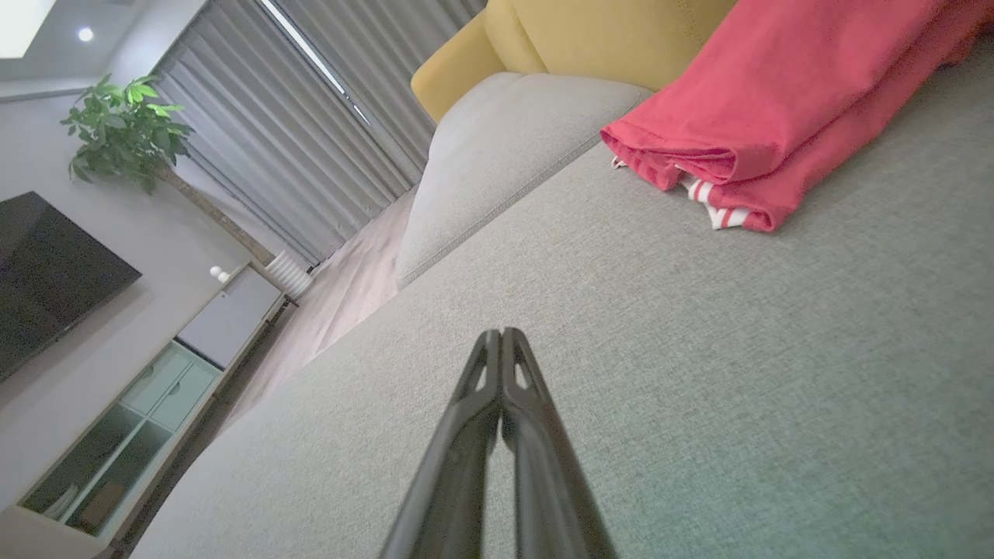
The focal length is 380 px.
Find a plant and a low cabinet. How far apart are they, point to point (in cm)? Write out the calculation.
Plant: at (123, 127), depth ≈ 237.0 cm
Low cabinet: at (155, 389), depth ≈ 182.0 cm
Gap across the image ≈ 175.1 cm
Depth gap = 237.0 - 182.0 = 55.0 cm
Distance = √(gap across the image² + depth gap²) = √(175.1² + 55.0²) = 183.5 cm
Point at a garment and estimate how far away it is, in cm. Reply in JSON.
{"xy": [769, 109], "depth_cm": 19.9}
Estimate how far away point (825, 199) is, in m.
0.181
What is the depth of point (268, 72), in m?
3.032
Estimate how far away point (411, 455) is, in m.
0.236
